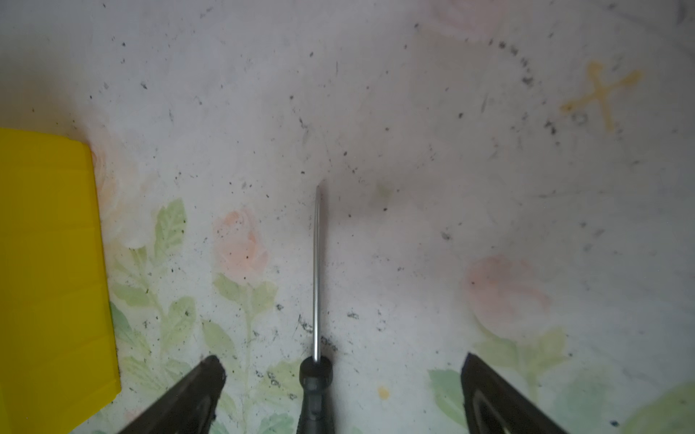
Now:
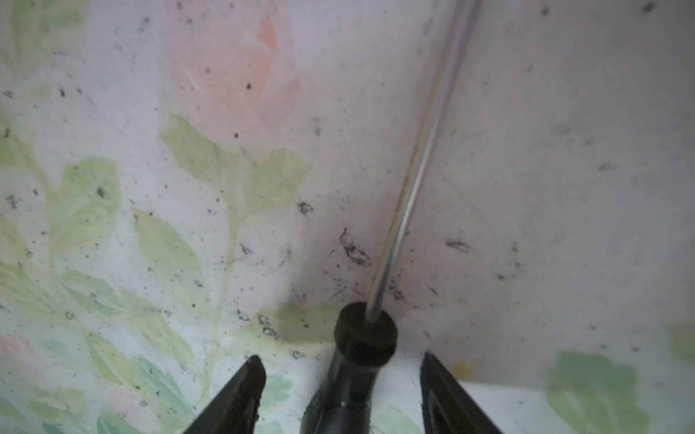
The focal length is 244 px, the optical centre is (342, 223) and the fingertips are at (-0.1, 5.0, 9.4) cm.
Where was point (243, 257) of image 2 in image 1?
[255, 338]
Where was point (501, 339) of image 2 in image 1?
[395, 367]
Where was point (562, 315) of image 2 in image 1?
[418, 347]
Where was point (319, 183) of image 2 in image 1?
[283, 294]
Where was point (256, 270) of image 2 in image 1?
[262, 344]
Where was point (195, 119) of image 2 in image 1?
[227, 273]
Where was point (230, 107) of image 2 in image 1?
[241, 266]
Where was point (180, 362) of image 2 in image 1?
[228, 413]
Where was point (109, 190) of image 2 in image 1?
[190, 311]
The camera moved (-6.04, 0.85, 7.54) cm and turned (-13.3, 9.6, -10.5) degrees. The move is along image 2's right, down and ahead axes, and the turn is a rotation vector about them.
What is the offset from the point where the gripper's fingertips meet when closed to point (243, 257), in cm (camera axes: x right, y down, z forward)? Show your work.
In image 1: (255, 338)
Lens distortion: small
Corrected for the turn = (255, 338) rotated by (13.3, -9.6, 10.5) degrees = (199, 260)
Shift in x = 199 - 243 = -44 px
Pixels from centre = 199 - 342 = -143 px
Depth = (focal length · move right - pixels from centre · move ahead) / shift = (244 · (-6.04) - (-143) · 7.54) / (-44) = (-1473.76 - (-1078.22)) / (-44) = -395.54 / (-44) = 9.0 cm
Right of the camera = (x - centre x) · depth / focal length = (243 - 342) · 9.0 / 244 = -3.7 cm
Down from the camera = (y - centre y) · depth / focal length = (257 - 223) · 9.0 / 244 = 1.3 cm
From the fingertips = (right, down, depth) - fingertips = (-3.7, 1.3, 9.0) - (-0.1, 5.0, 9.4) = (-3.6, -3.7, -0.4) cm
If I closed now, would that point be between the fingertips? no
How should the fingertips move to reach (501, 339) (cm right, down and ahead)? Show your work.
In image 1: (395, 367)
Lens distortion: small
Corrected for the turn = (395, 367) rotated by (13.3, -9.6, 10.5) degrees = (331, 300)
Shift in x = 331 - 501 = -170 px
Pixels from centre = 331 - 342 = -11 px
Depth = (focal length · move right - pixels from centre · move ahead) / shift = (244 · (-6.04) - (-11) · 7.54) / (-170) = (-1473.76 - (-82.94)) / (-170) = -1390.82 / (-170) = 8.2 cm
Right of the camera ≈ 5.4 cm
Down from the camera ≈ 3.6 cm
From the fingertips = (right, down, depth) - fingertips = (5.4, 3.6, 8.2) - (-0.1, 5.0, 9.4) = (5.5, -1.4, -1.2) cm
If I closed now, would that point be between the fingertips? no
